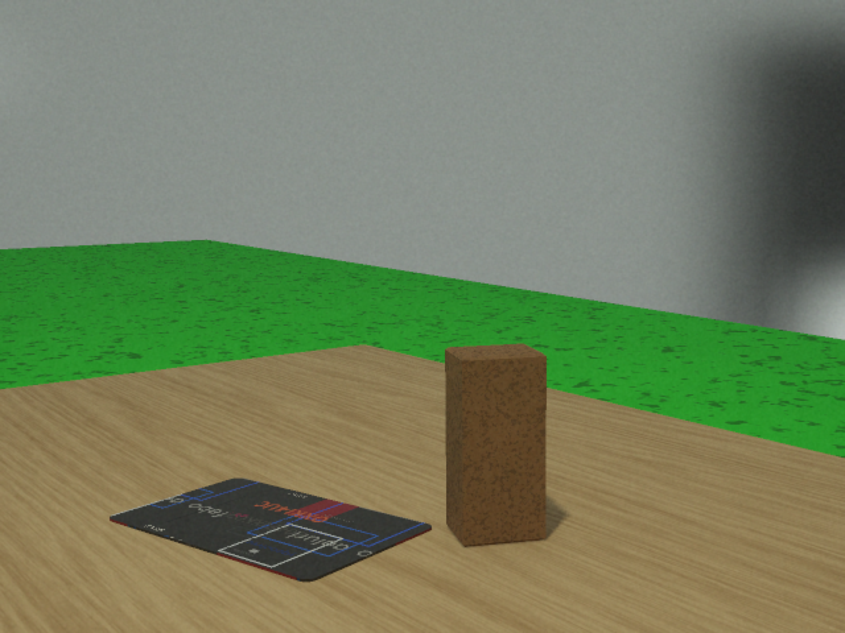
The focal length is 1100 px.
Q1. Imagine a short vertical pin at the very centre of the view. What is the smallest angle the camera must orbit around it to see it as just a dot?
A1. 82°

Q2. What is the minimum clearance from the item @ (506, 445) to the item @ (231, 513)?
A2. 0.5 centimetres

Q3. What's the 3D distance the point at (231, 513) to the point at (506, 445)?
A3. 9.1 centimetres

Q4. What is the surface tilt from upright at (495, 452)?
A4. 0°

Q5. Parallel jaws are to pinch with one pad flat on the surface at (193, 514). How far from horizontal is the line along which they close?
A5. 90°

